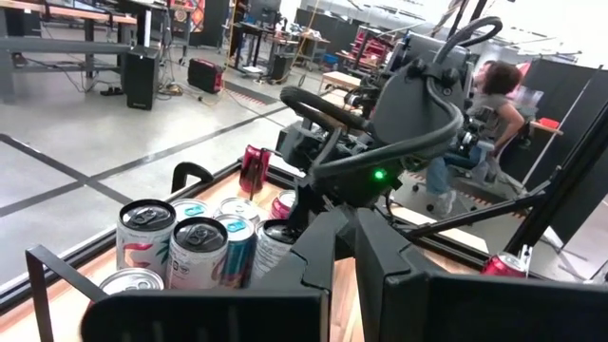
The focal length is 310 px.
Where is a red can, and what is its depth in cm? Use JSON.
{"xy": [505, 265], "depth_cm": 57.0}
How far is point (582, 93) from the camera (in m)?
3.181
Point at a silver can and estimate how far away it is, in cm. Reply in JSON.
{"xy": [199, 237], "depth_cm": 31.2}
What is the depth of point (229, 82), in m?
5.098
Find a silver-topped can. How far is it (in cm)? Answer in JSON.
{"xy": [235, 205], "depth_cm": 42.7}
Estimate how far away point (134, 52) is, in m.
3.147
